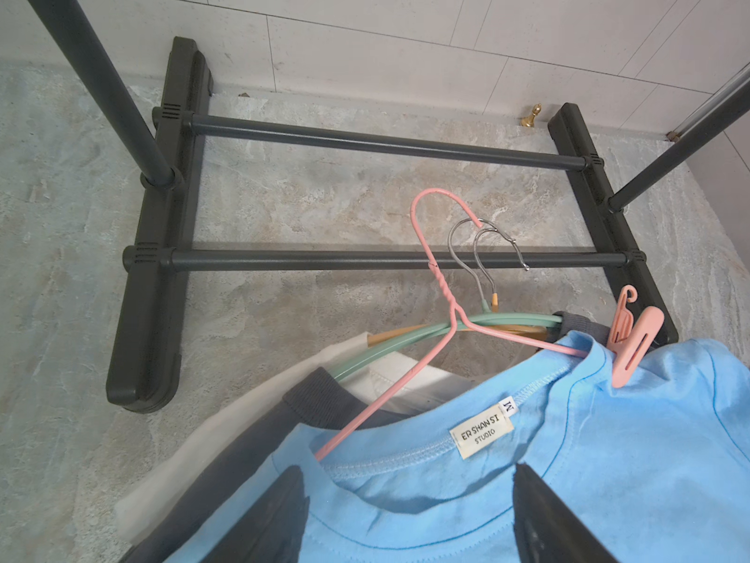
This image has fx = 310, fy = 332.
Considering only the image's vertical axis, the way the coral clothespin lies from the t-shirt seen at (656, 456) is up.
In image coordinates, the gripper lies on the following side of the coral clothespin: left.
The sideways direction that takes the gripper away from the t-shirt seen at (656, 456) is left.
